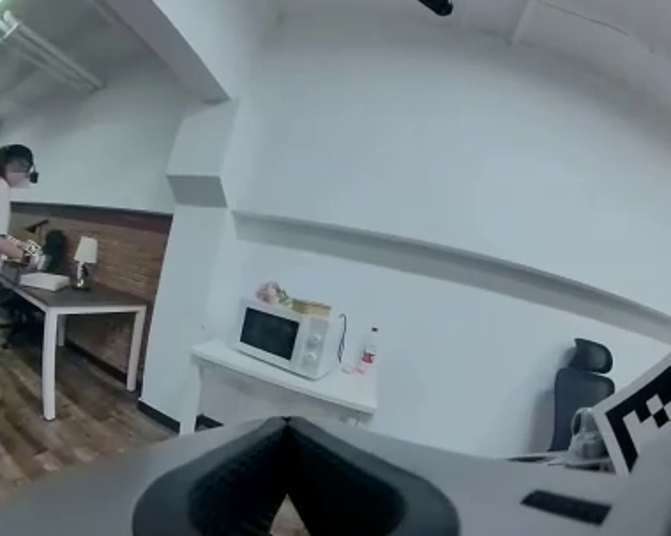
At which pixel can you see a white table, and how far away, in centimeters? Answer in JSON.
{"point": [285, 385], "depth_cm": 92}
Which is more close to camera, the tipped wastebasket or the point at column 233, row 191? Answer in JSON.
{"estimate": null}
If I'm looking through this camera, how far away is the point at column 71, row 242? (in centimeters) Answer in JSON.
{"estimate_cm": 188}
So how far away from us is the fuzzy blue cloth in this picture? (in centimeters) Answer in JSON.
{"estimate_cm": null}
